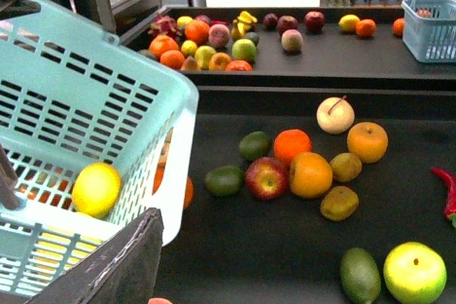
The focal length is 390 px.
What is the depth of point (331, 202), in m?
0.665
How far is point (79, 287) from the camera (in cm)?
7.0
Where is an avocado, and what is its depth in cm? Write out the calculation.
Position in the image: (362, 277)
Edges: (340, 277), (380, 277)
Size in pixels = 380 - 340 = 40 px
Actual size ~ 5.4 cm
Distance = focal length * actual size / size in pixels = 390 * 5.4 / 40 = 52.6 cm
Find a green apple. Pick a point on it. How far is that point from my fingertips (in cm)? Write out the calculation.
Where the fingertips would meet: at (316, 223), depth ~ 10.0 cm
Green apple: at (415, 273), depth ~ 50.5 cm
Forward = object depth - fingertip depth = 50.5 - 10.0 = 40.5 cm
Right of the fingertips ~ 16.2 cm
Down from the fingertips ~ 15.7 cm
Distance = sqrt(forward**2 + right**2 + down**2) = sqrt(40.5**2 + 16.2**2 + 15.7**2) = 46.4 cm
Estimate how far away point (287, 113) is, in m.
0.996
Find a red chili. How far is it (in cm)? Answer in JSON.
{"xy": [450, 192], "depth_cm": 70.1}
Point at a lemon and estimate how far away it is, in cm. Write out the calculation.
Position in the image: (96, 187)
Edges: (75, 181), (118, 197)
Size in pixels = sqrt((118 - 75)**2 + (197 - 181)**2) = 46 px
Actual size ~ 5.9 cm
Distance = focal length * actual size / size in pixels = 390 * 5.9 / 46 = 50.0 cm
